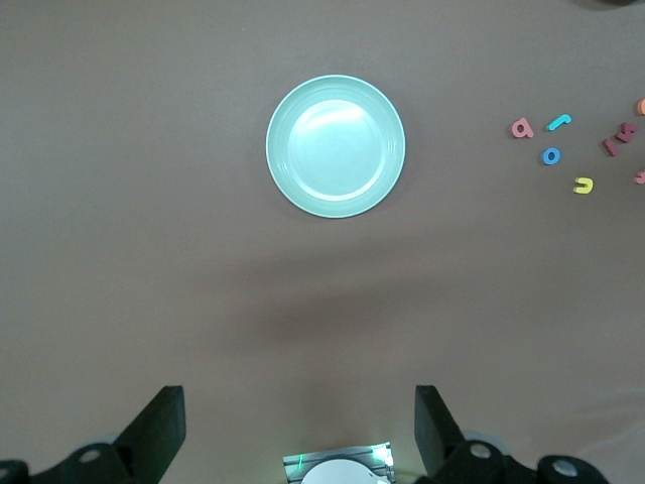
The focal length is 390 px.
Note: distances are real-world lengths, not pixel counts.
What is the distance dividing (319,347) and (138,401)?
1.081 feet

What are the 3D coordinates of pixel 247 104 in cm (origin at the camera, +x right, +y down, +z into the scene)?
(-11.3, -20.5, 56.3)

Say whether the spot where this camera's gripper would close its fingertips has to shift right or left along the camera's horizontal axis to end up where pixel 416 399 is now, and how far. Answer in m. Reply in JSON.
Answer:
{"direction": "right", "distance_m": 0.046}

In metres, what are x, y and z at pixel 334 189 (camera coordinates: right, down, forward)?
(0.013, -0.086, 0.587)

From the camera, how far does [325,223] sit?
60.4cm

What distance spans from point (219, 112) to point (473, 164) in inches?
15.13

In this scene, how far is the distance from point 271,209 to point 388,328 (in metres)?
0.271

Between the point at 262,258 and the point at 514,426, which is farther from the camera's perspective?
the point at 514,426

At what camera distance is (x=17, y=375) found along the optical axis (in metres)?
0.653

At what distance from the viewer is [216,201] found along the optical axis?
0.593 metres

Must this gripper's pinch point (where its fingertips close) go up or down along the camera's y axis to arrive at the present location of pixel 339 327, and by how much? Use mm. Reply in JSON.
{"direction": "down", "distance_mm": 70}

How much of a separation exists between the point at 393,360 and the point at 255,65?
50.9 cm

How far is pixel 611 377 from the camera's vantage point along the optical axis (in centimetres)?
67.2

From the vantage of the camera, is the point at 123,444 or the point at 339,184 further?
the point at 339,184

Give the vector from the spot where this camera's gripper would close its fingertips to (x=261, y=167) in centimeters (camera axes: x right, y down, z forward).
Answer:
(-8.5, -17.9, 41.9)

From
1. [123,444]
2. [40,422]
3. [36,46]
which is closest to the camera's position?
[123,444]

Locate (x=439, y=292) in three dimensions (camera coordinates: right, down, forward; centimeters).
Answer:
(18.5, 7.5, 63.2)

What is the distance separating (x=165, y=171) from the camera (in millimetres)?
582

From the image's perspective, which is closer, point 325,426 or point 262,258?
point 262,258

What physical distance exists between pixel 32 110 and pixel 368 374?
25.75 inches

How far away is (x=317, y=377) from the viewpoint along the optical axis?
66.3cm

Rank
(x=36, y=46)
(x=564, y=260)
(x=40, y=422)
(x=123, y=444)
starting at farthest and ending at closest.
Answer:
(x=40, y=422) > (x=564, y=260) > (x=36, y=46) > (x=123, y=444)

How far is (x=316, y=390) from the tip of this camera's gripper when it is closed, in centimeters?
53.7

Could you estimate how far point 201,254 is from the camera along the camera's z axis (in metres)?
0.611

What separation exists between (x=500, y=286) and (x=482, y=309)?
1.82 inches

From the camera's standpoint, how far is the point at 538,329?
0.649 m

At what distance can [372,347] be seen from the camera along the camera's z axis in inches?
25.65
